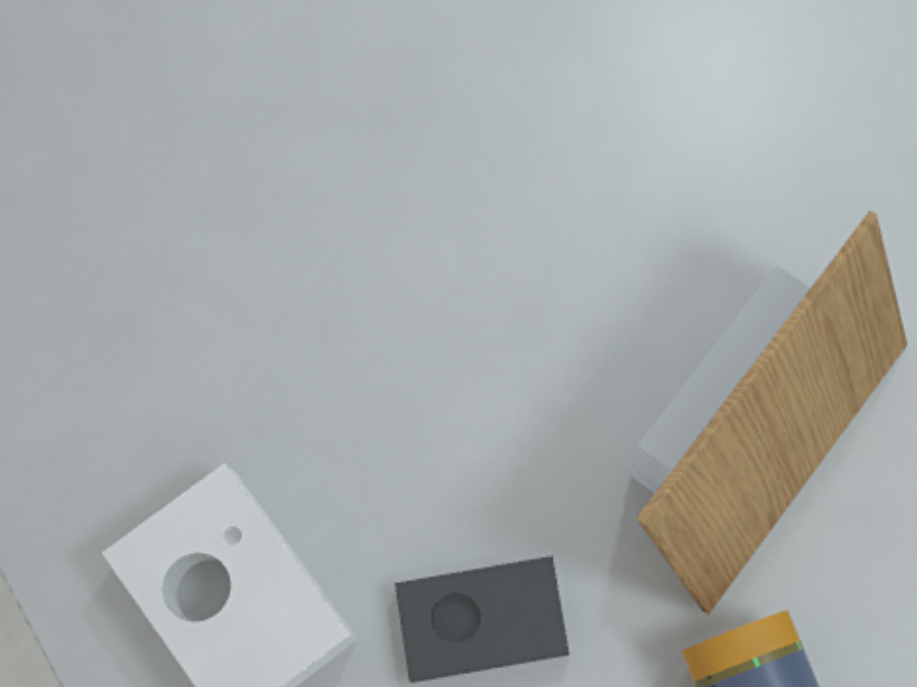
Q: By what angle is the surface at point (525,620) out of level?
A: 0 degrees
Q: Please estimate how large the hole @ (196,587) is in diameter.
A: 3 centimetres
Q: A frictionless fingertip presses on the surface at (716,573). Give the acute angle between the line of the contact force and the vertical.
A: 67 degrees
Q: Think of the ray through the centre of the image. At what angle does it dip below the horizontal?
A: 74 degrees
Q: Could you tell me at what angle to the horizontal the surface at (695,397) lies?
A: 0 degrees
